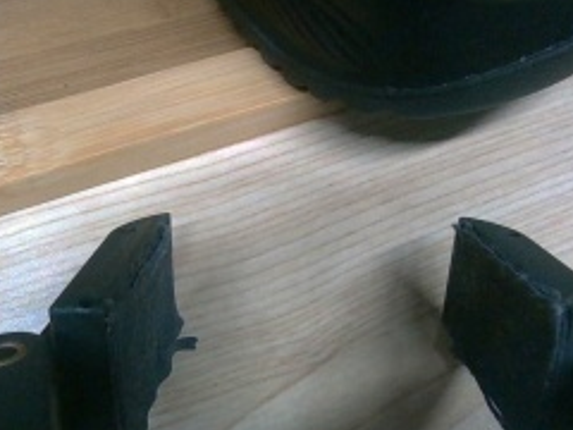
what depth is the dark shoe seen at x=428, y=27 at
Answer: 9.7 cm
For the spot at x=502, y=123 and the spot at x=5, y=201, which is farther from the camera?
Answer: the spot at x=502, y=123
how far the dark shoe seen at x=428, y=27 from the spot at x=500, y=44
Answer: 1.4 cm
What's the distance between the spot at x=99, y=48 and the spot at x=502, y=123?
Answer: 10.7 cm
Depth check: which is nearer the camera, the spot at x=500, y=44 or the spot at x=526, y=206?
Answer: the spot at x=500, y=44
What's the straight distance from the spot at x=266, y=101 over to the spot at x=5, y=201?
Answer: 6.3 cm
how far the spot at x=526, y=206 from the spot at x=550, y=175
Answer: 1.2 cm
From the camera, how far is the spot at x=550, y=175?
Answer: 12.8 cm
